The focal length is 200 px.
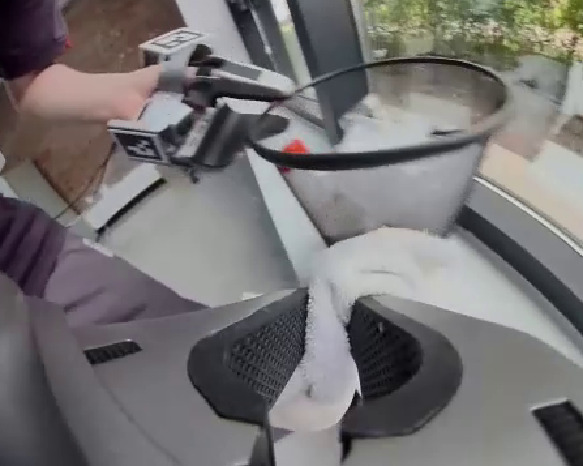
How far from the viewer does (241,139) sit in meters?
0.211

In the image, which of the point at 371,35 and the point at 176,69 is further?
the point at 371,35

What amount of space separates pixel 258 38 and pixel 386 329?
1.164 meters

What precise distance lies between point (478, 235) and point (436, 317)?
0.281 m

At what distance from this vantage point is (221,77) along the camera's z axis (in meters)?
0.154

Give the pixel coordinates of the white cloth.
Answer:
(381, 255)

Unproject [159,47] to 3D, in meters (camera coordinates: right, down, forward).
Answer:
(-0.153, -0.187, 0.138)

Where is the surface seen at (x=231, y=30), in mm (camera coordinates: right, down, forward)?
(-336, -945, 643)

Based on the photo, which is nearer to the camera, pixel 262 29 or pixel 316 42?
pixel 316 42

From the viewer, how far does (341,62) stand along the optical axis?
32.2 cm

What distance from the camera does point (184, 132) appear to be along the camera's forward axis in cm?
17.8

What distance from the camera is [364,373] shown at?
9.0cm

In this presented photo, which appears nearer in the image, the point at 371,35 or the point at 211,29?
the point at 371,35

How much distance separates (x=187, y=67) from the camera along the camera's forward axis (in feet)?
0.478

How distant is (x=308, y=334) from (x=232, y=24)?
119.5cm

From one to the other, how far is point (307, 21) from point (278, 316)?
474 millimetres

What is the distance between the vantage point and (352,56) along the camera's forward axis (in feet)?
1.044

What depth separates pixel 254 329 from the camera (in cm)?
7.4
